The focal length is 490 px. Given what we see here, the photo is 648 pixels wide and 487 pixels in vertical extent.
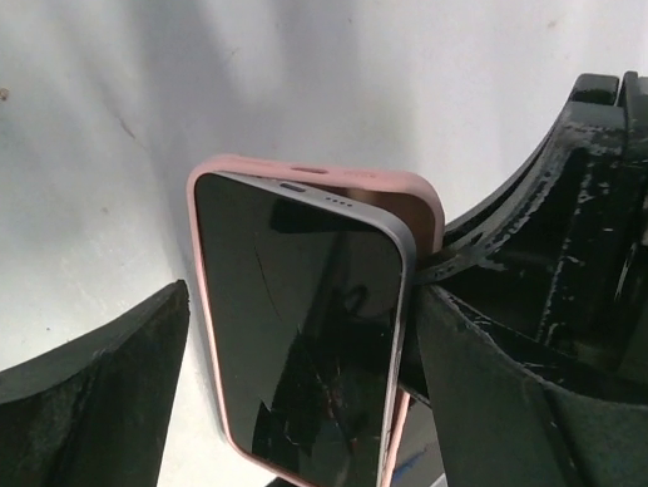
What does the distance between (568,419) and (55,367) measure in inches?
3.18

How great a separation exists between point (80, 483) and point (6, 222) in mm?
103

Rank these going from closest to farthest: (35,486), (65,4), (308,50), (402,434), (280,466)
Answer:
(35,486)
(65,4)
(308,50)
(280,466)
(402,434)

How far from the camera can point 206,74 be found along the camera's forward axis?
0.168 m

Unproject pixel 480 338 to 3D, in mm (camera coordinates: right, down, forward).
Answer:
(31, 19, 99)

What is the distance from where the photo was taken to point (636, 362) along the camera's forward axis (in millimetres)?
107

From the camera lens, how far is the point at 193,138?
175 millimetres

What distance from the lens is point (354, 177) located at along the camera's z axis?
0.466 feet

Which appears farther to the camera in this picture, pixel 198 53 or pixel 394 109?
pixel 394 109

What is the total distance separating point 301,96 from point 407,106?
0.061 meters

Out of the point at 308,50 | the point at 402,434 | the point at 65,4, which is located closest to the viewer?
the point at 65,4

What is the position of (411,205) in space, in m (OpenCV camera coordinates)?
(0.025, -0.011, 0.139)

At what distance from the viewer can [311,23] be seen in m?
0.184

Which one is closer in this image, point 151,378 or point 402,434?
point 151,378

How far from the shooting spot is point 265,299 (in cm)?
16.5

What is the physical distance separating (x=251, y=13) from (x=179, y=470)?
0.689ft

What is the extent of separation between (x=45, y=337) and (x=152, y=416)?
84mm

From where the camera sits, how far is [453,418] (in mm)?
114

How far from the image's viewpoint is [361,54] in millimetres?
203

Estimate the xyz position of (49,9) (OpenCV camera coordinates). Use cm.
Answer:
(-7.8, -6.6, 13.4)

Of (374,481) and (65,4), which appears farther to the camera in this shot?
(374,481)

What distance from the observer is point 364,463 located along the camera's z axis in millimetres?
186
